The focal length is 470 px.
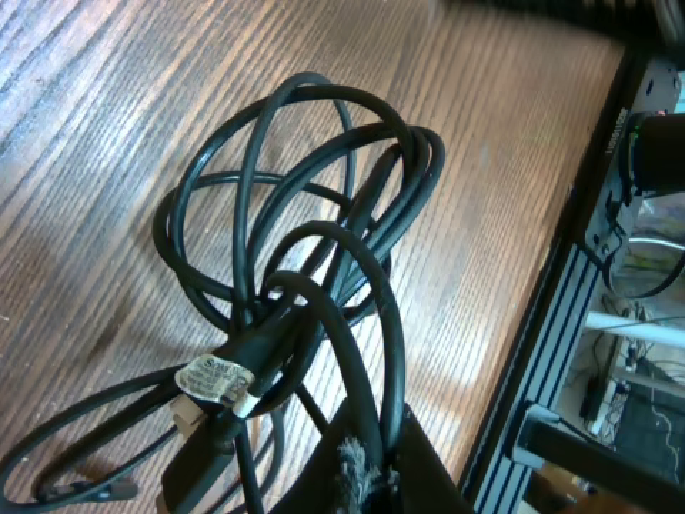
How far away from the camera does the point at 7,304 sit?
18.0 centimetres

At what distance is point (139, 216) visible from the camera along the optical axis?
0.656ft

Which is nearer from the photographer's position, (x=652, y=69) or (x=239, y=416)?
(x=239, y=416)

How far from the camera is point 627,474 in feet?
0.929

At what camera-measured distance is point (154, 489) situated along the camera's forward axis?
0.713ft

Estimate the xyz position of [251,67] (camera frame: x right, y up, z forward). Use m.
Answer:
(-0.041, 0.087, 0.217)

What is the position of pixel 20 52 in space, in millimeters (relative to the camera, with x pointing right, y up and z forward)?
(-113, 72, 173)

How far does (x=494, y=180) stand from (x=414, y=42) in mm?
110

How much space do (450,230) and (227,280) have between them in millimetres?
150

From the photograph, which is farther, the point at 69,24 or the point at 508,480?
the point at 508,480

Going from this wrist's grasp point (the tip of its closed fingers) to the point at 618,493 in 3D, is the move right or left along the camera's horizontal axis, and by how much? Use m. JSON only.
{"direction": "right", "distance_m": 0.170}

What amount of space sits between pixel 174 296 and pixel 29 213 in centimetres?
6.2

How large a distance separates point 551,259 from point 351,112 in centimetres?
21.7

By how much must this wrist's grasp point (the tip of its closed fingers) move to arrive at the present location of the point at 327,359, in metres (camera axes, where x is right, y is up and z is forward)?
(-0.016, -0.024, 0.168)

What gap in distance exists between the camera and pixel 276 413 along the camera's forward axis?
0.244 m

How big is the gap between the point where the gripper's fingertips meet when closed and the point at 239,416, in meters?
0.037

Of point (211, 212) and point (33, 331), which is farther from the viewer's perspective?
point (211, 212)

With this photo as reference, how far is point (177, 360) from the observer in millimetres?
216

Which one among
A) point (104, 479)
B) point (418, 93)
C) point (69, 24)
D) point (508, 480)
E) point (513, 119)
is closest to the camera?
point (69, 24)

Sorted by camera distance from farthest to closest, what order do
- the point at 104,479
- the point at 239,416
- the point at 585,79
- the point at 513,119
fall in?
the point at 585,79 → the point at 513,119 → the point at 104,479 → the point at 239,416

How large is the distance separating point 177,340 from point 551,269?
0.287m

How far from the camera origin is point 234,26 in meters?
0.211

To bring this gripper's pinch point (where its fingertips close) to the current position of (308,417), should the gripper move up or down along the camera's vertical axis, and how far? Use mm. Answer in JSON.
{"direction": "down", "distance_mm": 55}

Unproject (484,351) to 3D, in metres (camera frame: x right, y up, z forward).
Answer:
(0.106, -0.071, 0.339)

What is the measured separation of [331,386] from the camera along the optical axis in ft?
0.871

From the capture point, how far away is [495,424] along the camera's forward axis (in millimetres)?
345

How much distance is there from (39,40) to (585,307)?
0.393m
